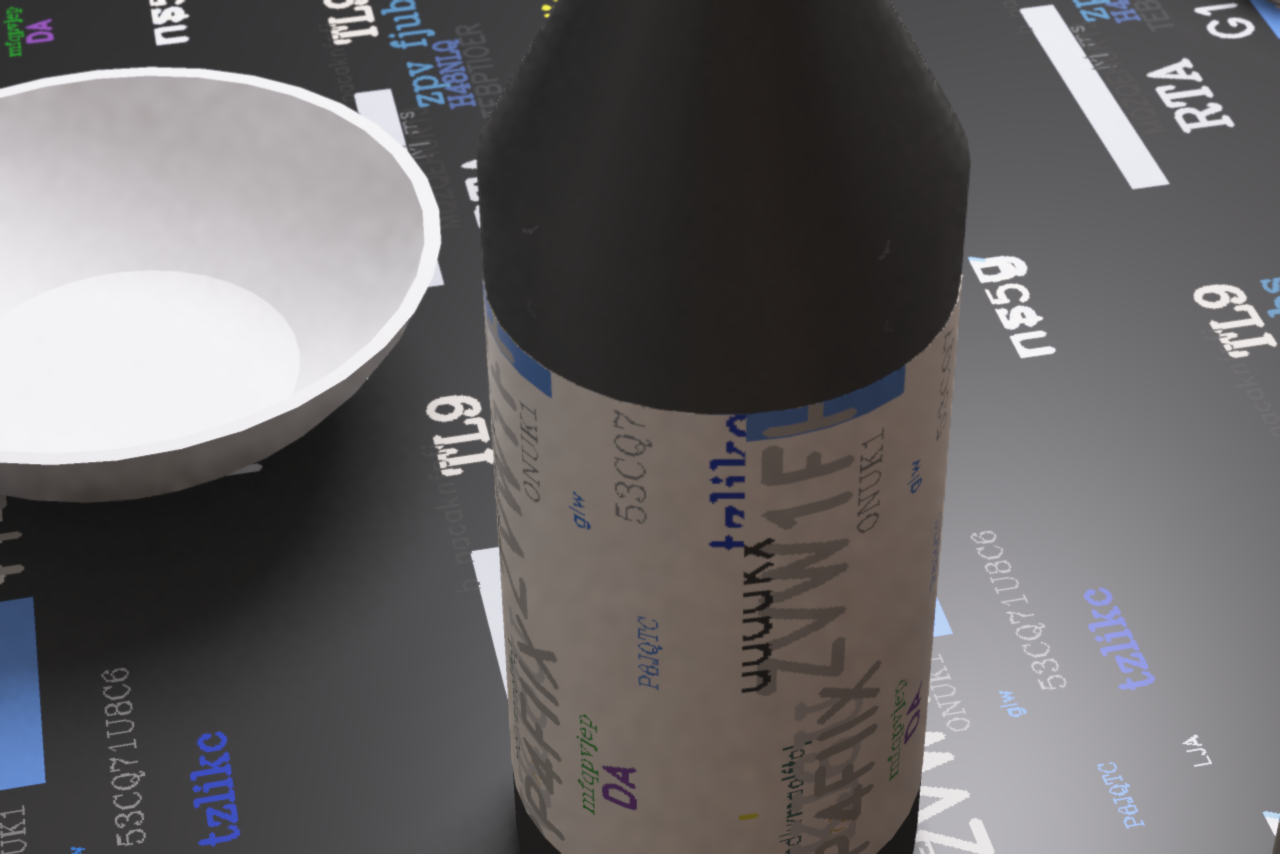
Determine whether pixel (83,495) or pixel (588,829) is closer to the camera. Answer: pixel (588,829)
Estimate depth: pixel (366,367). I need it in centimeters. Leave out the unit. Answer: 47.9
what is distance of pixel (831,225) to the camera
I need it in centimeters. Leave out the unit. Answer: 33.2
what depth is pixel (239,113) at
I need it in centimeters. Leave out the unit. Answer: 54.8
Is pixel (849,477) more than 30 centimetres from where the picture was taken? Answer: Yes.
